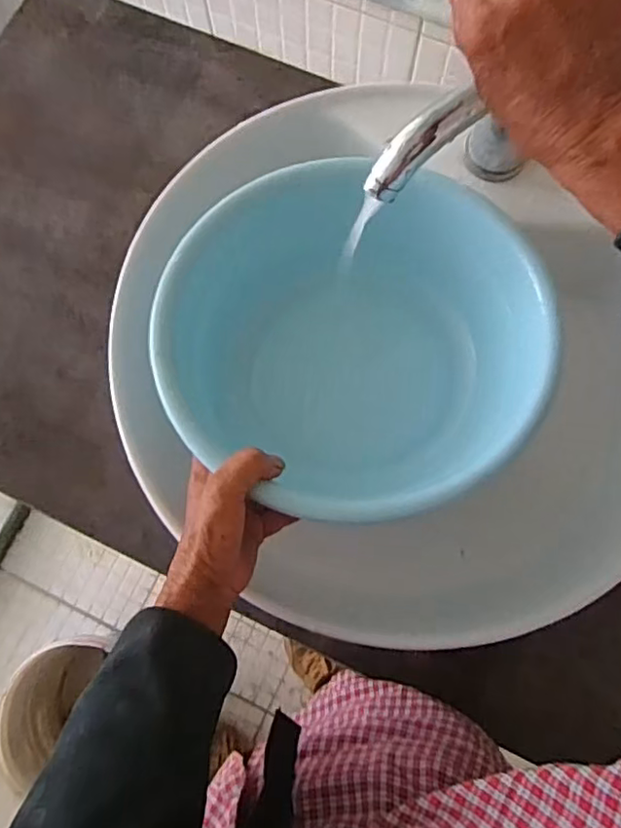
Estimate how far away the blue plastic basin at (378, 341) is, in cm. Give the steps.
Edges: (148, 339), (559, 339)
True size ~ 31.2 cm
Size in pixels = 559 - 148 = 411 px
Focal length ~ 590 px
Depth = focal length * true size / size in pixels = 590 * 31.2 / 411 = 44.8 cm
